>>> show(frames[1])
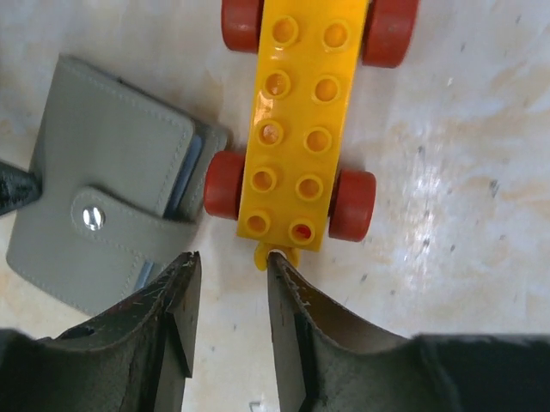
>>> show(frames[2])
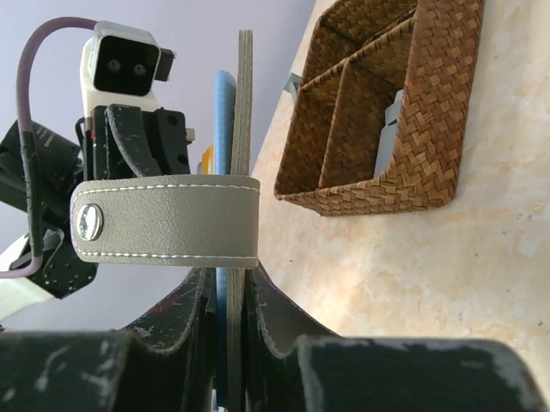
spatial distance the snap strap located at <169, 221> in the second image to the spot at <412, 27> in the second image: 334 millimetres
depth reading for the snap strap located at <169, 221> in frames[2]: 85 millimetres
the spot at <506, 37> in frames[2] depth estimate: 343 millimetres
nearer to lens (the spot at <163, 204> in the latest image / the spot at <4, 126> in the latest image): The spot at <163, 204> in the latest image
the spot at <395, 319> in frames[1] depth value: 167 millimetres
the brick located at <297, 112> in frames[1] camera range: 124 millimetres
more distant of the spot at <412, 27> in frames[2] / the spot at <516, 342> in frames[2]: The spot at <412, 27> in frames[2]
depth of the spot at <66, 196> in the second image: 290 millimetres
